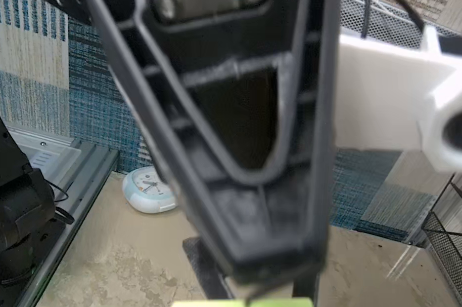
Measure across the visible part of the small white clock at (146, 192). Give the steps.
True size: about 9.9 cm
Opposite edges: (130, 171), (162, 212)
Apparent size = sqrt((162 - 130)^2 + (212 - 171)^2) = 52 px
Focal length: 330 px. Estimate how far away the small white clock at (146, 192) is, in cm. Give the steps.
Depth = focal length * true size / apparent size = 330 * 9.9 / 52 = 62.8 cm
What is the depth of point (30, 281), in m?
0.439
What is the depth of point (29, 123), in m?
0.676
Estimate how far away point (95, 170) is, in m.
0.641
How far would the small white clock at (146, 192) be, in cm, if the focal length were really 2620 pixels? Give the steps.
Depth = focal length * true size / apparent size = 2620 * 9.9 / 52 = 498.8 cm
